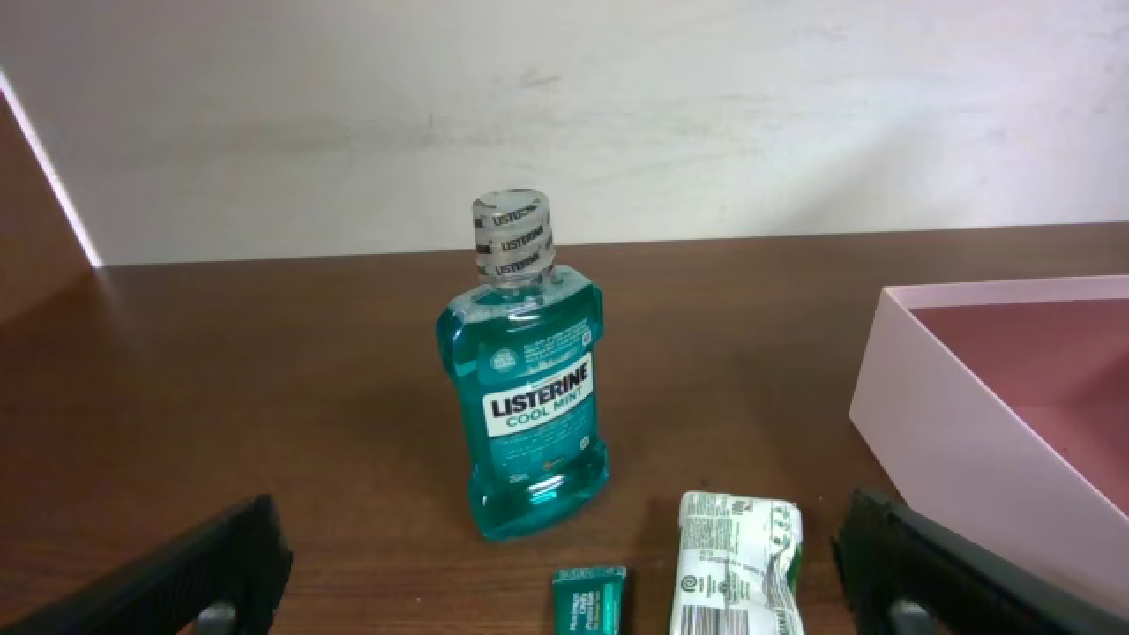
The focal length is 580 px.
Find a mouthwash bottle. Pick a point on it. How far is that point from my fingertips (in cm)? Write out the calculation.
Where the fingertips would meet: pixel (560, 521), depth: about 9.5 cm
Mouthwash bottle: pixel (519, 328), depth: about 23.8 cm
Ahead = object depth - fingertip depth = 23.8 - 9.5 = 14.3 cm
Right of the fingertips: about -1.8 cm
Down from the fingertips: about -2.9 cm
Total distance = sqrt(ahead^2 + right^2 + down^2) = sqrt(14.3^2 + (-1.8)^2 + (-2.9)^2) = 14.7 cm
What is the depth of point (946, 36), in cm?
51.7
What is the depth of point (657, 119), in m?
0.558
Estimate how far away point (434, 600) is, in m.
0.269
